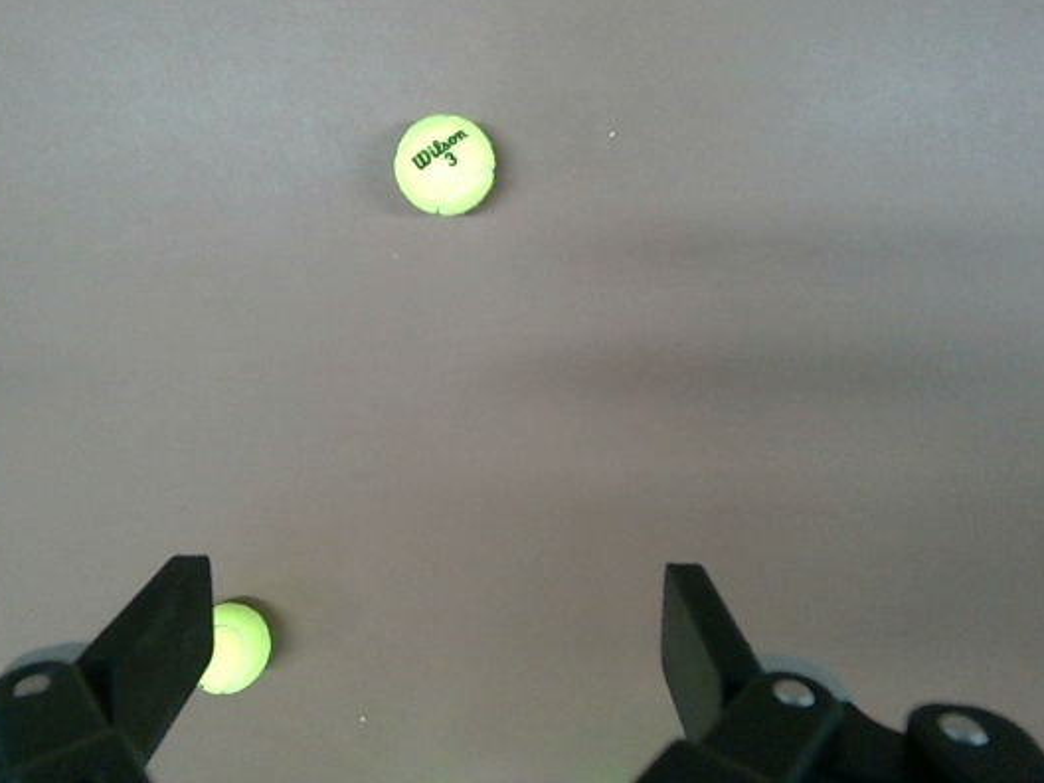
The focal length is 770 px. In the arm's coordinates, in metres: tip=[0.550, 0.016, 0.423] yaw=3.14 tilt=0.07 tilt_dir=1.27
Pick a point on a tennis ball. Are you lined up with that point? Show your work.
Tennis ball: at (447, 163)
Spot straight below the gripper: (485, 309)
Offset right in the picture ≈ -0.021 m
Offset up in the picture ≈ 0.108 m
Picture right, in the arm's axes = (cos(yaw), sin(yaw)) = (cos(3.14), sin(3.14)) = (-1.000, 0.002)
Picture up, in the arm's axes = (-sin(yaw), cos(yaw)) = (-0.002, -1.000)
Move = offset right × picture right + offset up × picture up = -0.021 × (-1.000, 0.002) + 0.108 × (-0.002, -1.000) = (0.021, -0.108) m
Goal = tip + move = (0.550, 0.016) + (0.021, -0.108) = (0.571, -0.092) m
Distance to move = √(0.021² + (-0.108)²) = 0.110 m
Lined up (within 0.02 m)? 0.110 ≥ 0.02, so no
